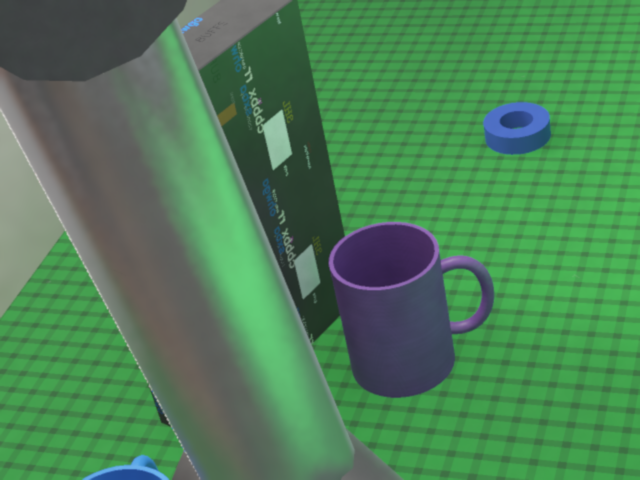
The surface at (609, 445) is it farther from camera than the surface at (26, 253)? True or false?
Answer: false
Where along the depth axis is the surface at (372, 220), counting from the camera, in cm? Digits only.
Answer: 120.6
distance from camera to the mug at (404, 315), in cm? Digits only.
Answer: 96.7
